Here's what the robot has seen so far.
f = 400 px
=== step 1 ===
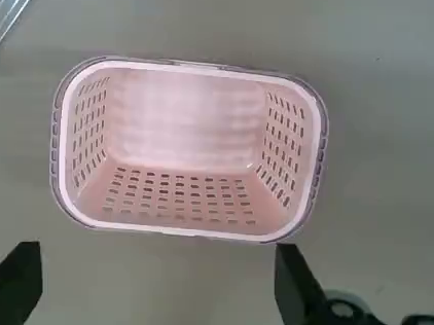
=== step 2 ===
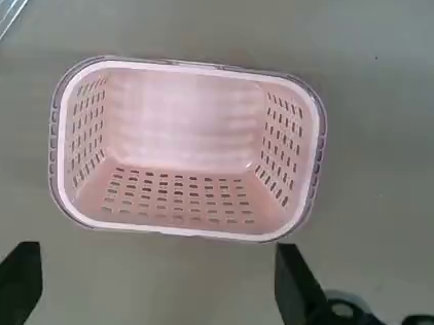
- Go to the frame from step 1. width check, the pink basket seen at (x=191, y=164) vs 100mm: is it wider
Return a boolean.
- True
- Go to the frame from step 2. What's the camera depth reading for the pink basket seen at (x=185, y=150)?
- 613mm.
